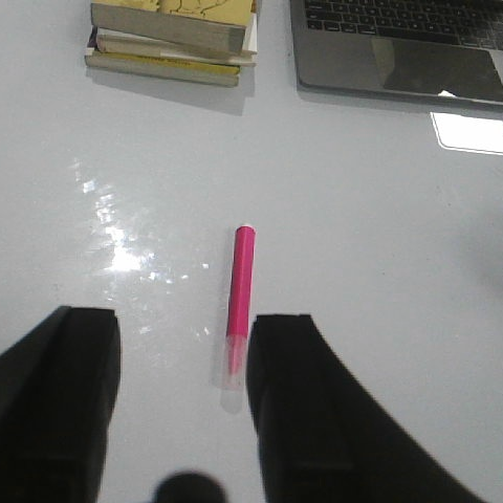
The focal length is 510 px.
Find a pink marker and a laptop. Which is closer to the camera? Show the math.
Pink marker: pixel (244, 245), depth ≈ 40.4 cm
Laptop: pixel (439, 49), depth ≈ 57.1 cm
Depths: 40.4 < 57.1
Answer: pink marker
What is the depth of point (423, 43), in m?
0.575
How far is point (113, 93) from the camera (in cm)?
49.9
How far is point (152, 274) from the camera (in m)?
0.394
